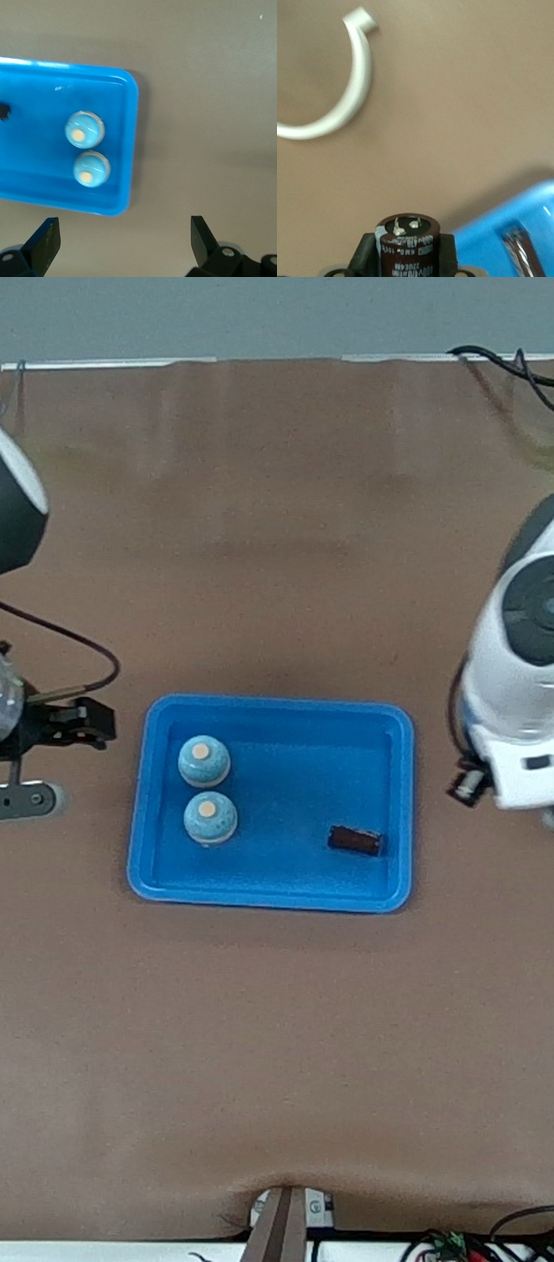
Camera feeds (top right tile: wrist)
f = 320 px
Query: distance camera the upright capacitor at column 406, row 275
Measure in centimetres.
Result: 13.7 cm.
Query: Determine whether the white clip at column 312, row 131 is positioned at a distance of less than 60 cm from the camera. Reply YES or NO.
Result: YES.
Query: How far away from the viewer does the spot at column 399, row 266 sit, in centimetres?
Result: 13.7 cm.
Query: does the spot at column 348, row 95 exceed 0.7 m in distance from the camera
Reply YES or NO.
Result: NO.
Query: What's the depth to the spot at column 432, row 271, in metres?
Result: 0.142 m.
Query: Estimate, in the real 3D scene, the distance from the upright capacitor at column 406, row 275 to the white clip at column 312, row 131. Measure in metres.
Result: 0.252 m.
